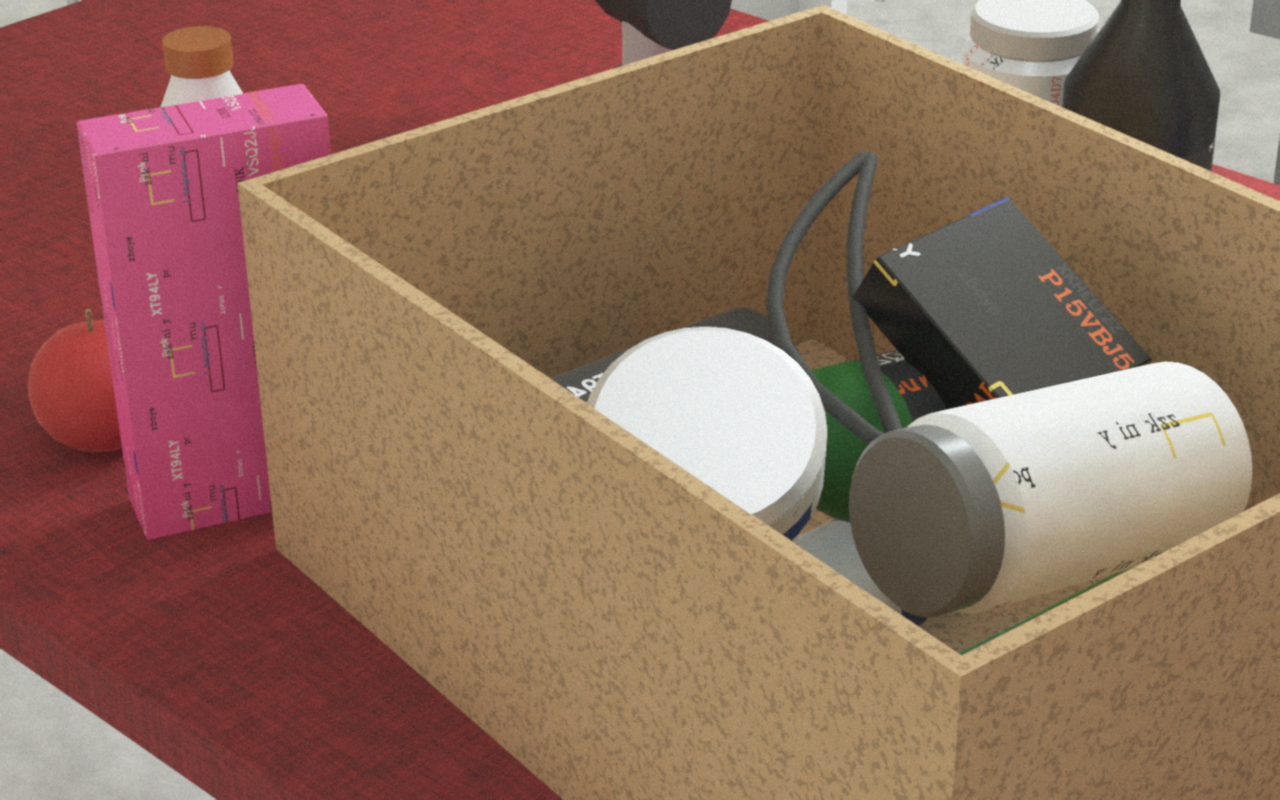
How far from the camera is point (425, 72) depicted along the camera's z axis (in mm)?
1460

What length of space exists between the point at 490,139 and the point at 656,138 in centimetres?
8.9

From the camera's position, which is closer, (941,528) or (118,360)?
(941,528)

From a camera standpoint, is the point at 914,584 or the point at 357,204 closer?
the point at 914,584

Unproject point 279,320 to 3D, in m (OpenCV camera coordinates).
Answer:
(-0.141, -0.031, 0.939)

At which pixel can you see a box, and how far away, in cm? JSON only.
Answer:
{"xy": [993, 311], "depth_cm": 89.7}

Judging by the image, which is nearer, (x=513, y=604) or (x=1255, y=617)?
(x=1255, y=617)

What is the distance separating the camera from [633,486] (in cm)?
76.2

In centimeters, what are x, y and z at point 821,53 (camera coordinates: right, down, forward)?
(8.2, -15.7, 108.7)

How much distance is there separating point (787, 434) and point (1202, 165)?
1.100 ft

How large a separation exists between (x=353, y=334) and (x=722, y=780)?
0.228 meters

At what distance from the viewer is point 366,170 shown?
957 mm

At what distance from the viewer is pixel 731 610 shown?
0.739 m

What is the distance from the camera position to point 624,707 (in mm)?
814

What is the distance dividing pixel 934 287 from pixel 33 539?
403mm

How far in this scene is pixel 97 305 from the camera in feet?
3.955

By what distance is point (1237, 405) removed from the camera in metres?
0.948

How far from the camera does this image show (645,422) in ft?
2.727
